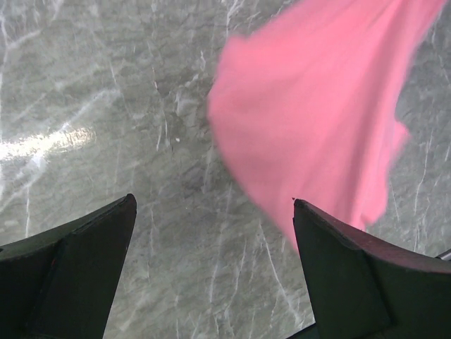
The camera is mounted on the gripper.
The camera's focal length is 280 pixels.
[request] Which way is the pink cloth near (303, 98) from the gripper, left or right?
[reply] right
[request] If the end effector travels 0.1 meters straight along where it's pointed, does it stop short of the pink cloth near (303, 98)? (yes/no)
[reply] Yes
